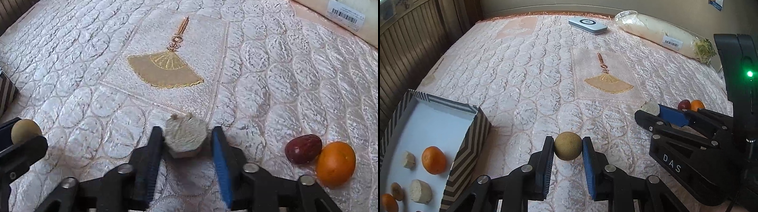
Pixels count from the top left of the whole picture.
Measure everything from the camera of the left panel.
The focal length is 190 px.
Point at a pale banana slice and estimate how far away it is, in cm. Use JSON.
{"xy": [186, 136], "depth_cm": 11.0}
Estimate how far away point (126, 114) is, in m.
0.142
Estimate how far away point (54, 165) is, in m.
0.114
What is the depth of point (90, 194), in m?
0.064
